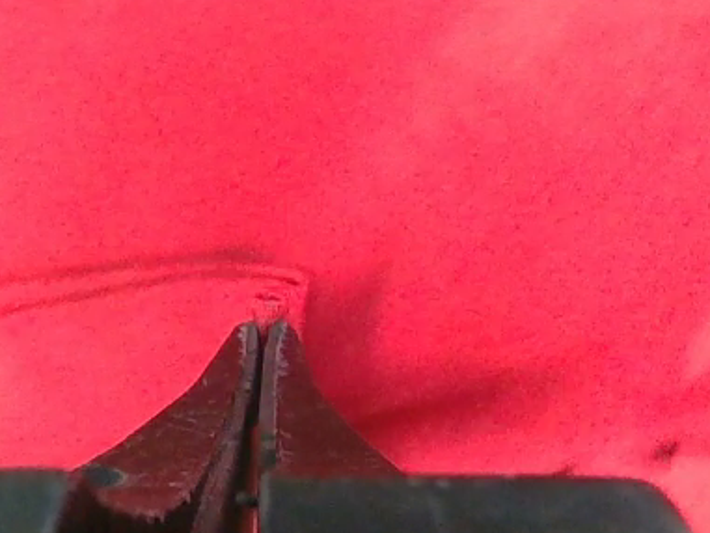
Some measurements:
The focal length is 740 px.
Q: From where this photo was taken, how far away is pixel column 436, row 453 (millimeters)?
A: about 174 mm
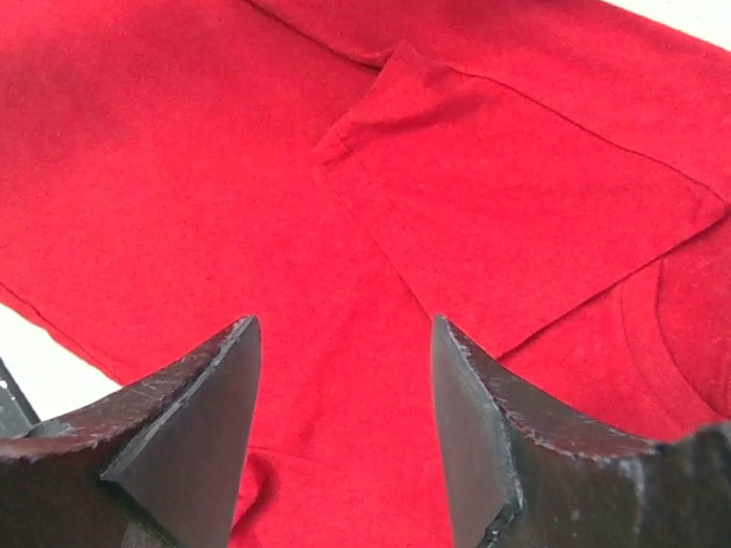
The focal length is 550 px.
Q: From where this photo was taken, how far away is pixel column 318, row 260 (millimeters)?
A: about 365 mm
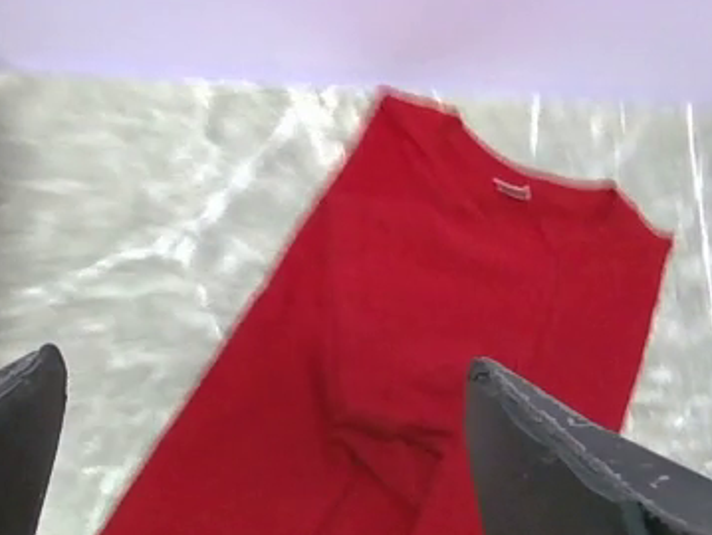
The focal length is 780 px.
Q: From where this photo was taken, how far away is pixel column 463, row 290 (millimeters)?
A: about 560 mm
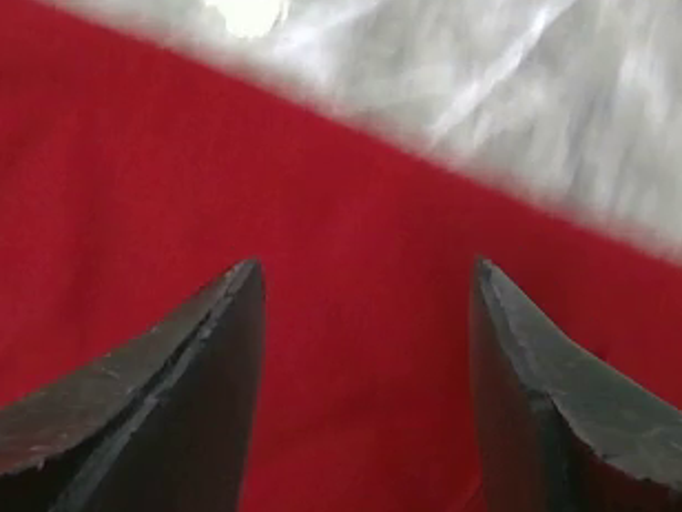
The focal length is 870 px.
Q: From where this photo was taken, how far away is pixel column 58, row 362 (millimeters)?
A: about 218 mm
